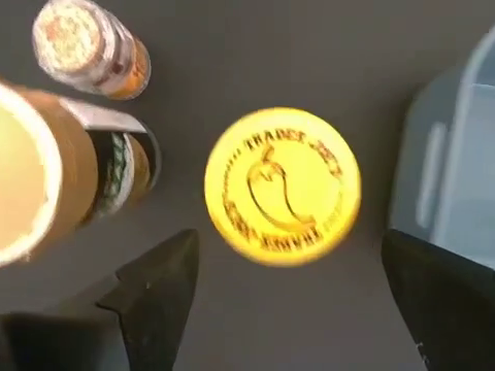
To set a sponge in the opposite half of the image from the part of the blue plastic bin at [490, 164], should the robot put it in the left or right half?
left
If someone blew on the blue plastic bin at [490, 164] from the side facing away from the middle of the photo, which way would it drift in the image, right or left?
left
